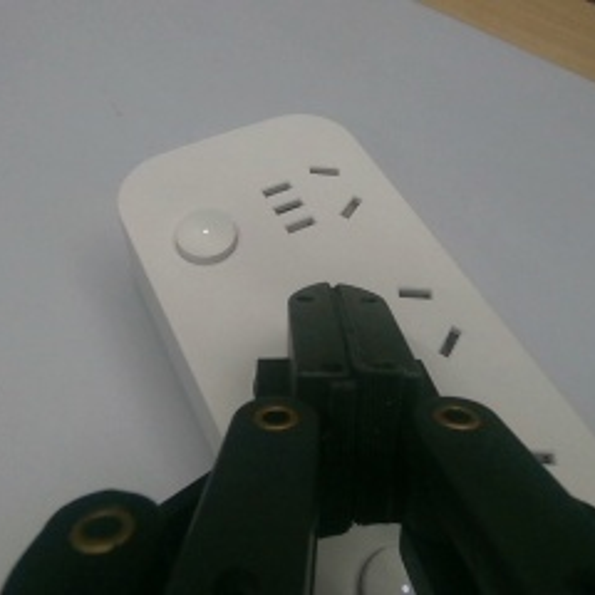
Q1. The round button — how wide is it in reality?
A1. About 0.014 meters.

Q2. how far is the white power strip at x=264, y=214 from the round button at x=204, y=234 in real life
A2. About 0.016 meters.

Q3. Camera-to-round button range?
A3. About 0.129 meters.

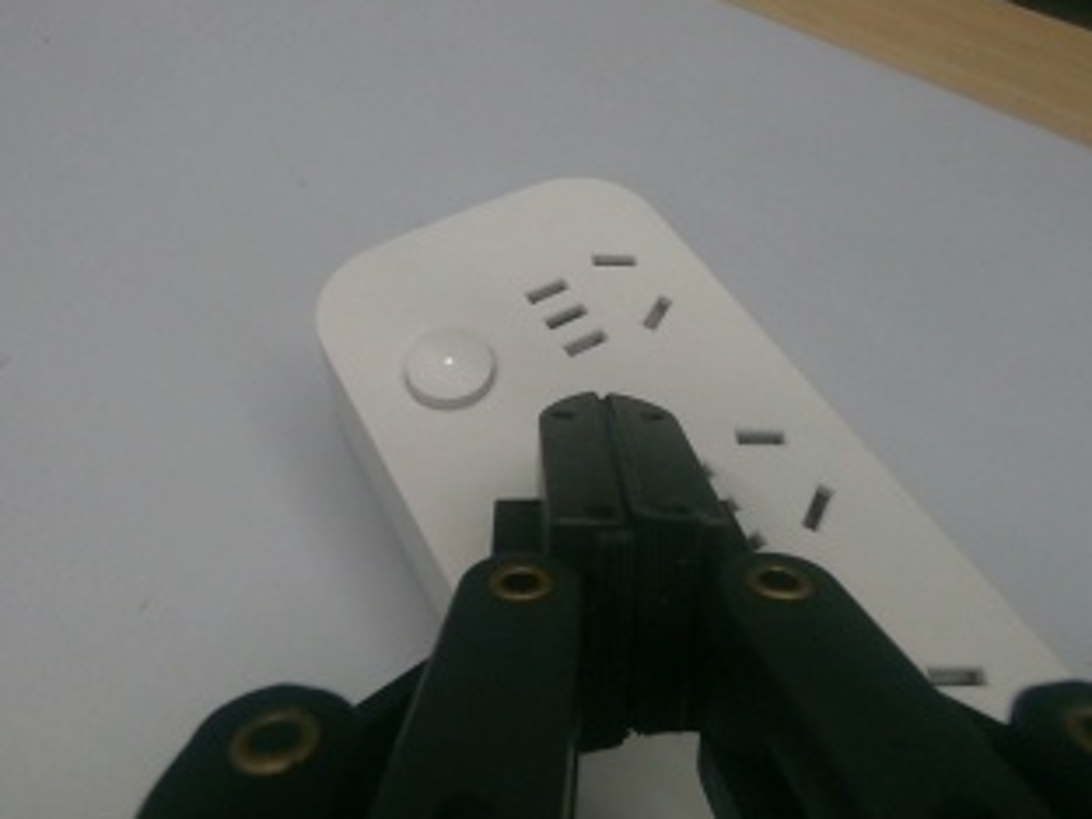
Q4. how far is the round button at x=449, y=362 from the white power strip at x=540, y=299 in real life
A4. About 0.022 meters.

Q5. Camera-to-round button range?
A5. About 0.125 meters.

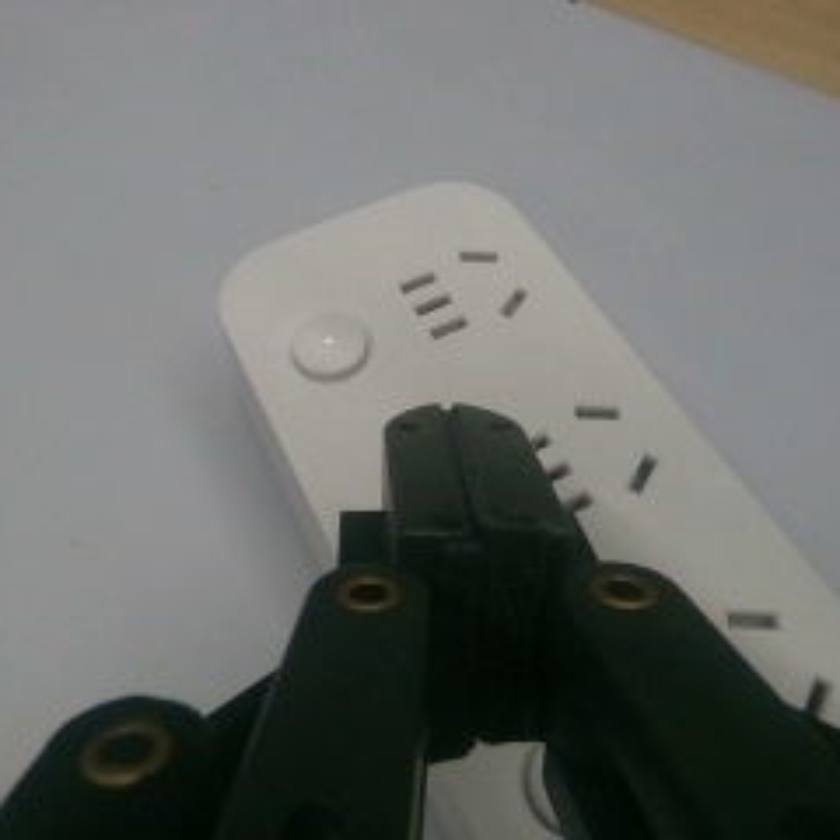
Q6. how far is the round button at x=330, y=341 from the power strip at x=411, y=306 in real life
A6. About 0.018 meters.

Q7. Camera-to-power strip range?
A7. About 0.152 meters.

